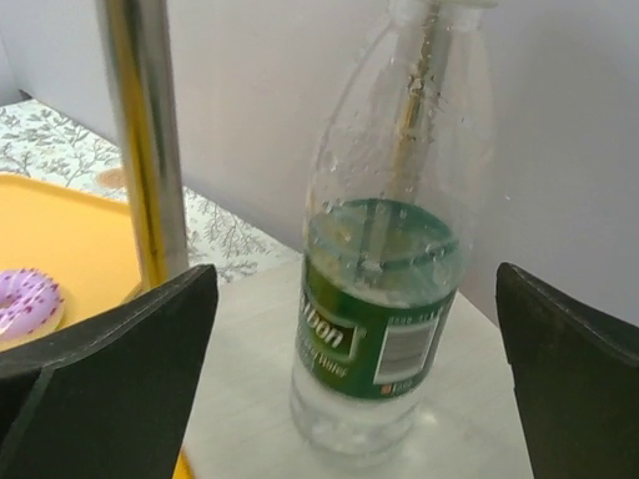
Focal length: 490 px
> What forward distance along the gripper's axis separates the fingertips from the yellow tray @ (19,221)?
19.1 centimeters
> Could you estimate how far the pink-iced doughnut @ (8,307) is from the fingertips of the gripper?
29.7 centimeters
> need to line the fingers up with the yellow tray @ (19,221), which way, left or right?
left
